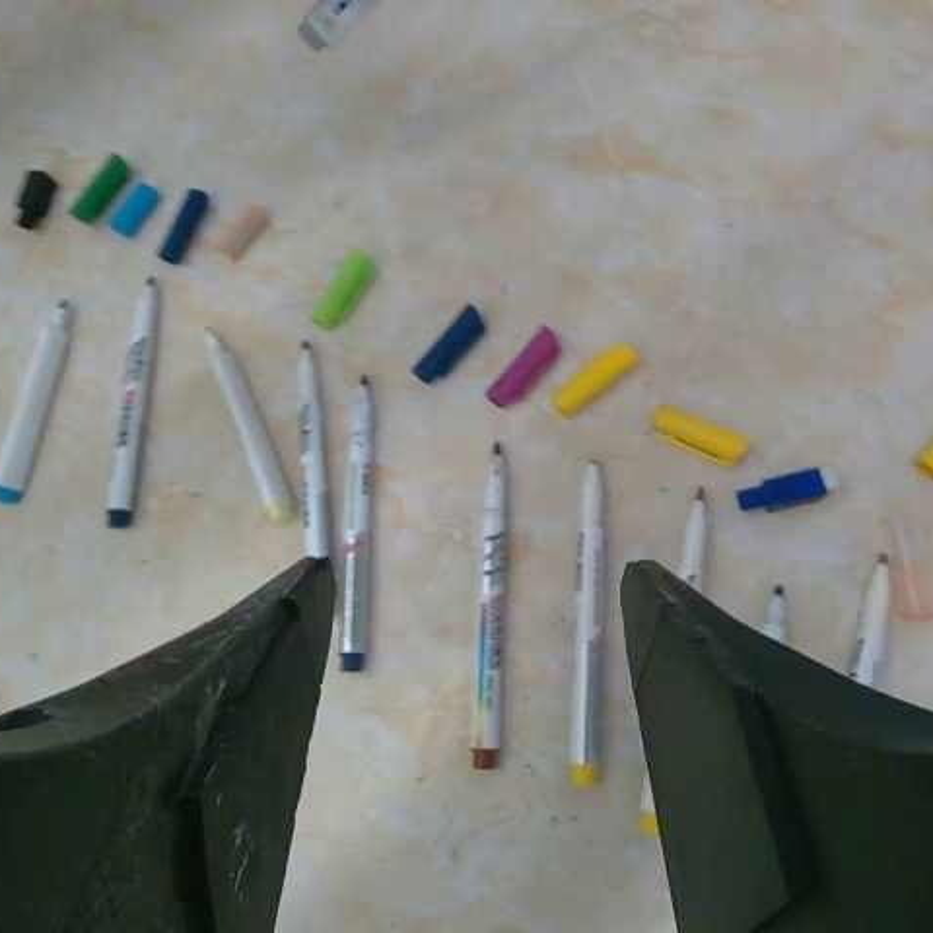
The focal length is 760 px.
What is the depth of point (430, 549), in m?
0.331
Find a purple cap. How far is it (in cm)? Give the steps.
Location: (541, 350)
Endpoints: (496, 404), (555, 335)
Size in the image = √((555 − 496)² + (404 − 335)²) = 91 px
True size ≈ 4.1 cm
Distance from the camera = focal length × true size / size in the image = 760 × 4.1 / 91 = 34.2 cm
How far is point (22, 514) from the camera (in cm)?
36.8
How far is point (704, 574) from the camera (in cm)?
31.0
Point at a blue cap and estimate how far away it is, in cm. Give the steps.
Location: (467, 329)
Endpoints: (424, 380), (479, 314)
Size in the image = √((479 − 424)² + (380 − 314)²) = 86 px
True size ≈ 4.0 cm
Distance from the camera = focal length × true size / size in the image = 760 × 4.0 / 86 = 35.3 cm
